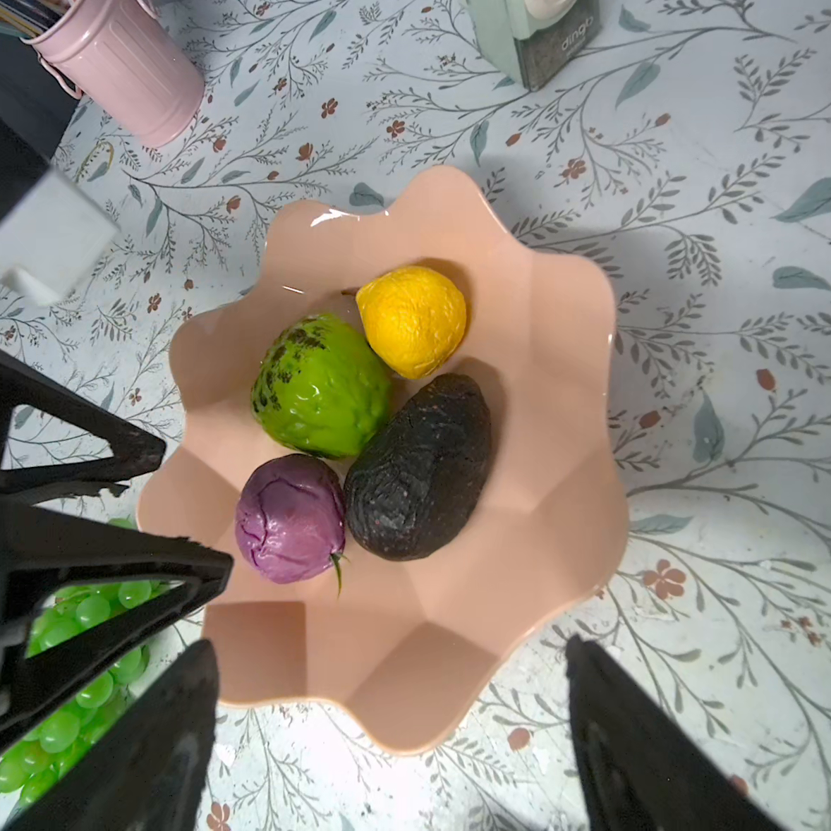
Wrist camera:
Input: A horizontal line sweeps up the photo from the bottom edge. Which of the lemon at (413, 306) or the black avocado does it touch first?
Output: The black avocado
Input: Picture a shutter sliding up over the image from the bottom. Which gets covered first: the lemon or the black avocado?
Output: The black avocado
